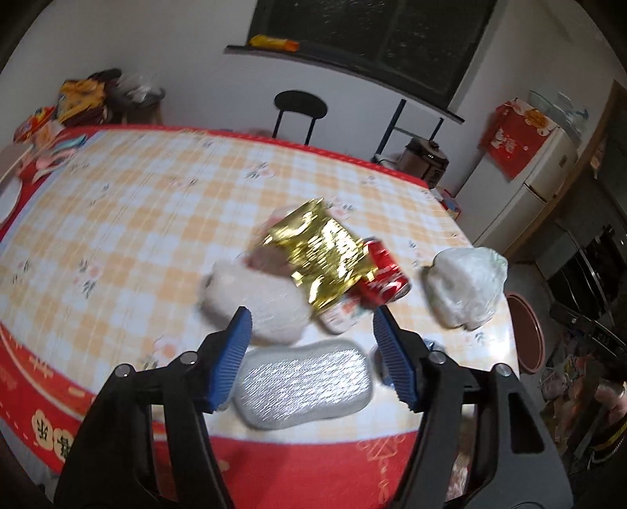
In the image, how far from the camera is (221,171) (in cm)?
44.9

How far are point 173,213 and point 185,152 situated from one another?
0.21m

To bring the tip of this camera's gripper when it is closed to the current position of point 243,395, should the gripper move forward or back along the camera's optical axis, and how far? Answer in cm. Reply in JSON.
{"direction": "forward", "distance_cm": 7.4}

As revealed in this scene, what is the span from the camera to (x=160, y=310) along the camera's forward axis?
24.8 centimetres

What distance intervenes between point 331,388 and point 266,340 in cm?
9.3

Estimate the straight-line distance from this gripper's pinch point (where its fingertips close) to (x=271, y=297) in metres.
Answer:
0.13

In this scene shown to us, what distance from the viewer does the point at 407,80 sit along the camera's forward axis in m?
1.22

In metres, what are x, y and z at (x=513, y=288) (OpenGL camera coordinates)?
(1.989, -0.376, -1.781)

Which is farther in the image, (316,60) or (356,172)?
(316,60)

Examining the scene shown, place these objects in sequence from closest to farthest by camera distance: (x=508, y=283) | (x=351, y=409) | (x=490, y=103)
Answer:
(x=351, y=409) < (x=490, y=103) < (x=508, y=283)

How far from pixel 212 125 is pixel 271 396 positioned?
1407 mm

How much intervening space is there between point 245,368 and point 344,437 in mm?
140

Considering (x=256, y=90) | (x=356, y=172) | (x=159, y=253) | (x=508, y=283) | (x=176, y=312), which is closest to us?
(x=176, y=312)

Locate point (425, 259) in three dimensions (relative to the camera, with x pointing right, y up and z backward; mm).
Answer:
(223, -16, -447)

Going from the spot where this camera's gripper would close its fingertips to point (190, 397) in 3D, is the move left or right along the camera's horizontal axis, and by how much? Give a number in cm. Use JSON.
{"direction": "left", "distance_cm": 3.7}

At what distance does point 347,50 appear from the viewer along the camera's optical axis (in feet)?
3.39

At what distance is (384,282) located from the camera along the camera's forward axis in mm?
314

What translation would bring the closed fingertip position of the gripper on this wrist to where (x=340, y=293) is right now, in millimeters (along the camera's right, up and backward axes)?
(32, -16, -155)

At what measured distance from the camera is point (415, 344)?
0.08m

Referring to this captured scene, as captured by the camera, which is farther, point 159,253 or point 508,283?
point 508,283

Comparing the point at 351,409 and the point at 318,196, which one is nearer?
the point at 351,409

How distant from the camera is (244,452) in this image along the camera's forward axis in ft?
0.58

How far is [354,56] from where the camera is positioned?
3.501 ft

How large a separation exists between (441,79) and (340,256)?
1747mm

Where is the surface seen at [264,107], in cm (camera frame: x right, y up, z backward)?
(-27.8, 80.1, -116.4)

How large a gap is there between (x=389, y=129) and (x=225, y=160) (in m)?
1.27

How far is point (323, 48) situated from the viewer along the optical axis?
3.323 feet
